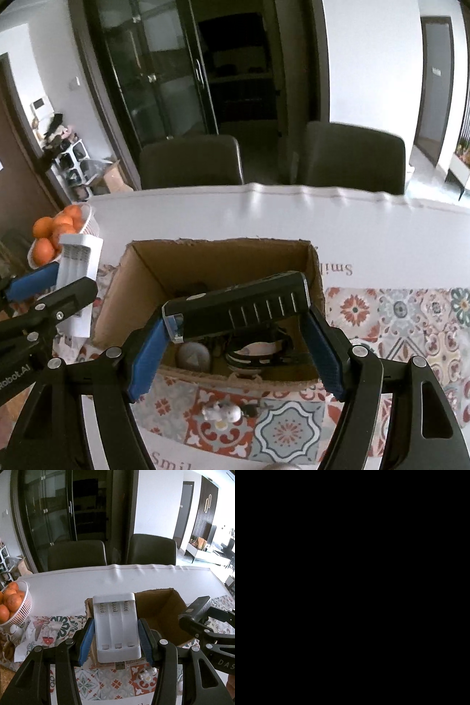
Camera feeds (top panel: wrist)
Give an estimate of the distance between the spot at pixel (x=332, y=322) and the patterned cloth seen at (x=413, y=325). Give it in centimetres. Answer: 15.4 centimetres
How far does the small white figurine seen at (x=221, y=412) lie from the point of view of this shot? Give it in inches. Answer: 8.6 inches
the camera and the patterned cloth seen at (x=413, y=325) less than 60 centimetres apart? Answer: yes
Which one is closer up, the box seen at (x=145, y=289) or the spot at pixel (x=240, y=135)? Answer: the box seen at (x=145, y=289)
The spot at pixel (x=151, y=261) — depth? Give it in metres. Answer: 0.298 metres
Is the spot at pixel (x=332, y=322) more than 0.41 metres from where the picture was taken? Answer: no
